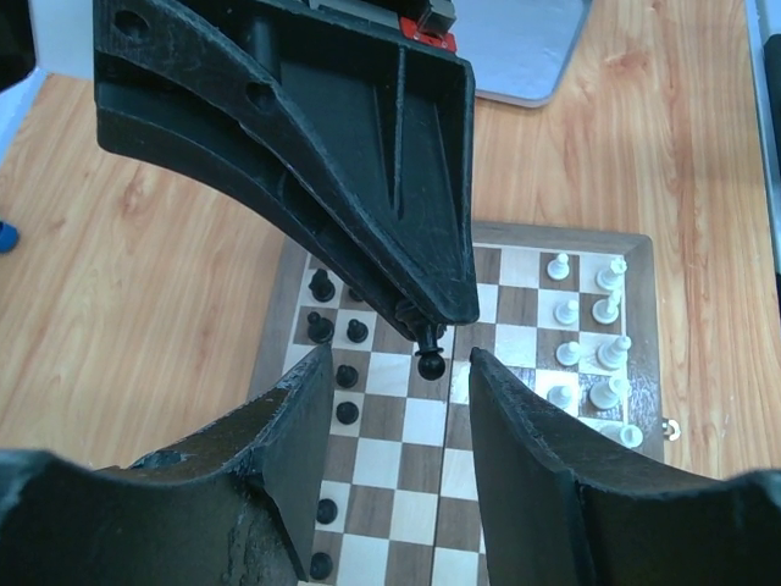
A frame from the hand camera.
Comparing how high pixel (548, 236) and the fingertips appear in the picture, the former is higher.
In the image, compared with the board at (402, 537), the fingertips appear higher.
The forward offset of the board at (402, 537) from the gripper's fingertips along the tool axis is 12 mm.
